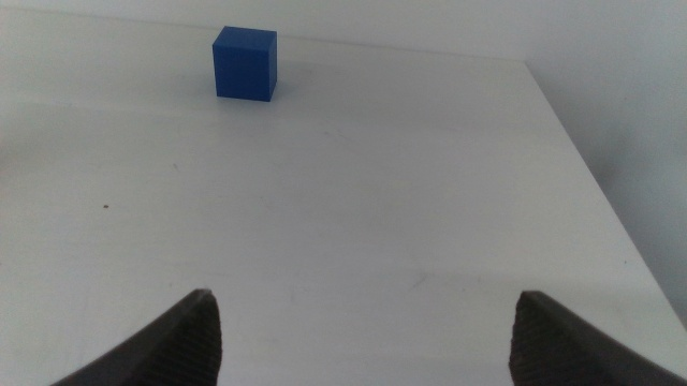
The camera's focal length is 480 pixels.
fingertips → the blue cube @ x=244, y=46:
37.4 centimeters.
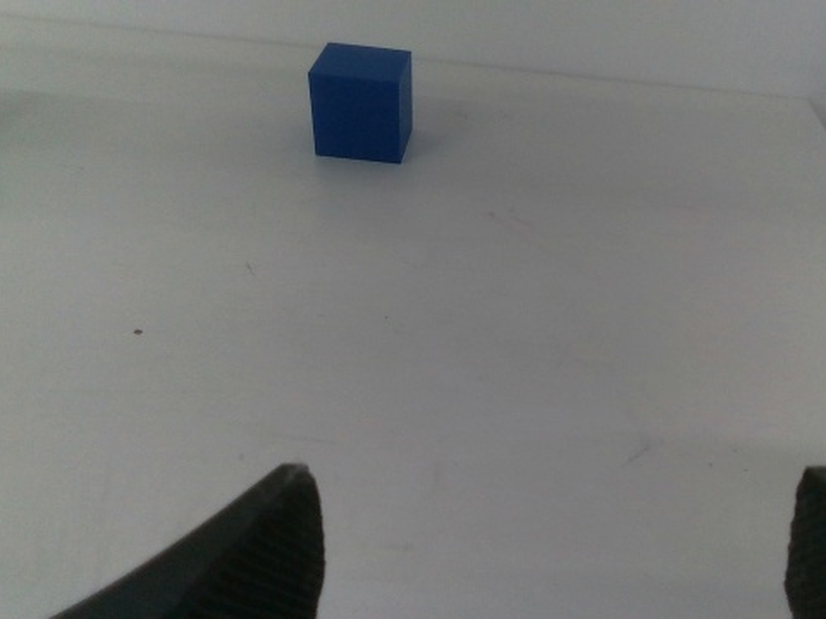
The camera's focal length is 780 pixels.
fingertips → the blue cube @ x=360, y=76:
37.3 centimeters.
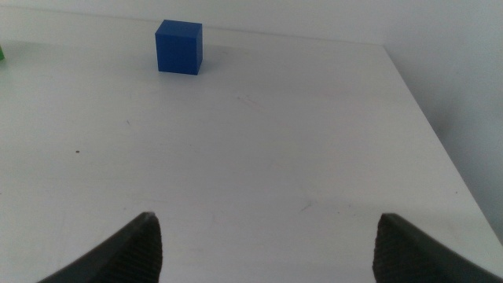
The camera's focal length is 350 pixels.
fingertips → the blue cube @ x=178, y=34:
37.4 centimeters.
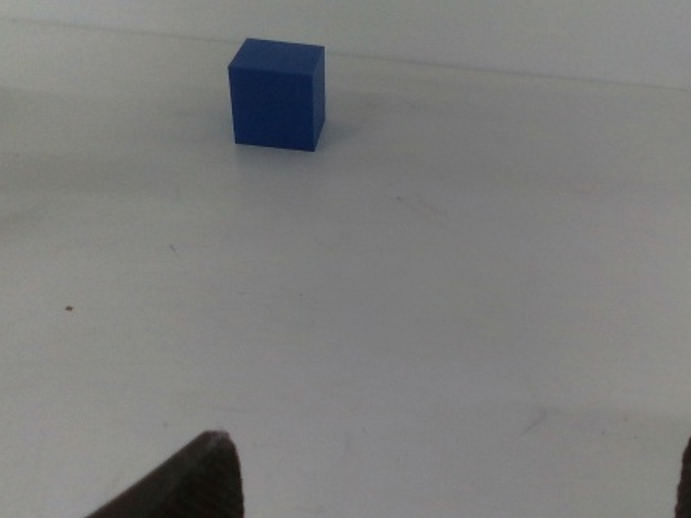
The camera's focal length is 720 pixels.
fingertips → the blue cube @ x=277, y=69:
37.4 centimeters.
